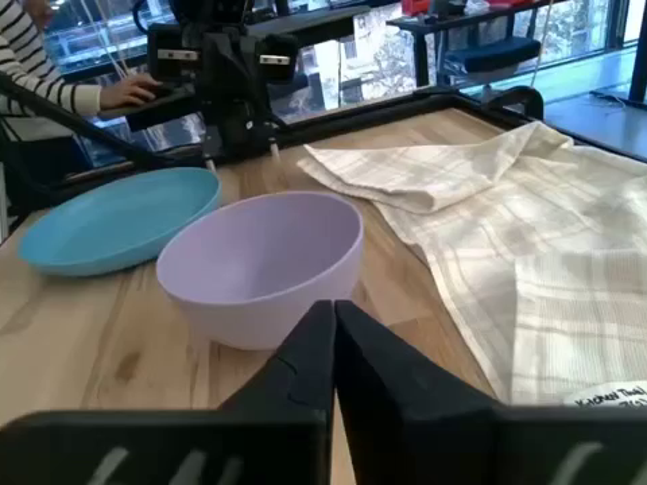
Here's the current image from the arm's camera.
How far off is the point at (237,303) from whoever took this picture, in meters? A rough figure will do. 0.24 m.
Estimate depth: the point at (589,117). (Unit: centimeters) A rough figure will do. 298 cm.
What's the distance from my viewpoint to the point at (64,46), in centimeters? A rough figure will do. 323 cm.
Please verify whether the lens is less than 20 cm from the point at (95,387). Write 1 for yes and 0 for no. 0
